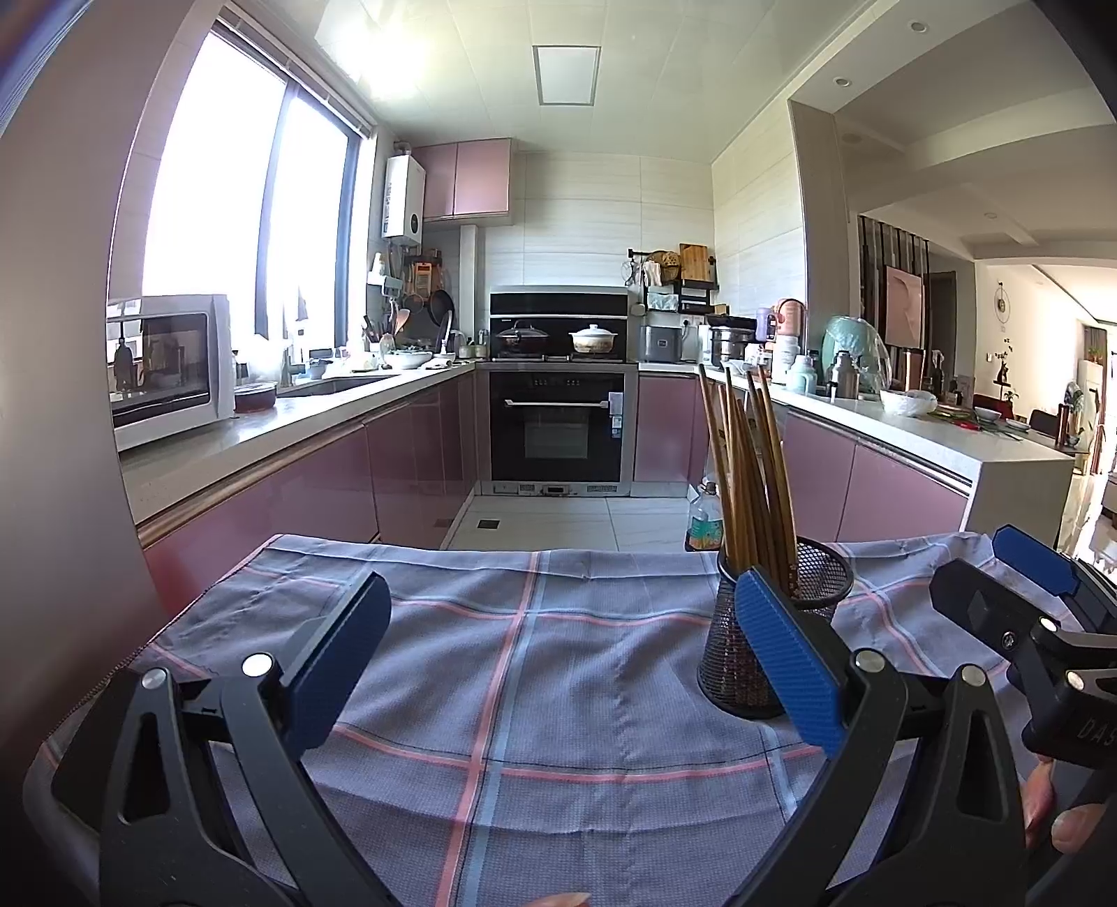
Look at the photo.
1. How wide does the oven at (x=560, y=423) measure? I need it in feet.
2.7
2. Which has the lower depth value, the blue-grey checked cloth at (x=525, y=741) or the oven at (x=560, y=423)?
blue-grey checked cloth
